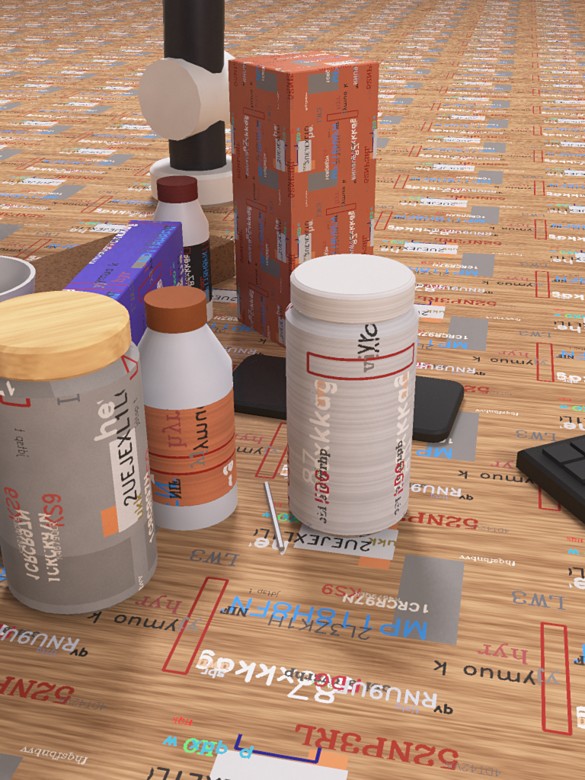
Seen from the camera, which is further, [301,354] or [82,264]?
[82,264]

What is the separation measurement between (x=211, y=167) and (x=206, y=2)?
165mm

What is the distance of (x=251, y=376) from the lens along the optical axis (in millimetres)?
636

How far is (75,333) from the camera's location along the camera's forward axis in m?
0.385

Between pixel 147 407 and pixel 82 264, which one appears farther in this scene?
pixel 82 264

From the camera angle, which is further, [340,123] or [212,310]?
[212,310]

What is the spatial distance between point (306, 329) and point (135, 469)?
0.100 metres

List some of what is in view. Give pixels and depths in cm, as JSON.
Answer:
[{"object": "bottle", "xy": [187, 411], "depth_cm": 46.3}]

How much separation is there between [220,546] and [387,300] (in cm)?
15.3

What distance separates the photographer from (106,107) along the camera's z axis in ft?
5.046

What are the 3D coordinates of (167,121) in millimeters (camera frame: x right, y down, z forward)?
(-131, -281, 995)

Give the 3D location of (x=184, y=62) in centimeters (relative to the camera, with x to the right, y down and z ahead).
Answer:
(-11.0, -33.4, 96.8)

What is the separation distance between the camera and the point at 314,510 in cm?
47.9

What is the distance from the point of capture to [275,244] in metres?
0.667

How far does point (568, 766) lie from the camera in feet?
1.171

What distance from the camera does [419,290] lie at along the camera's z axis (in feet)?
2.618

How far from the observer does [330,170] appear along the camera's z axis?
64.6cm

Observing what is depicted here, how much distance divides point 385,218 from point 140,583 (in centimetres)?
62.4
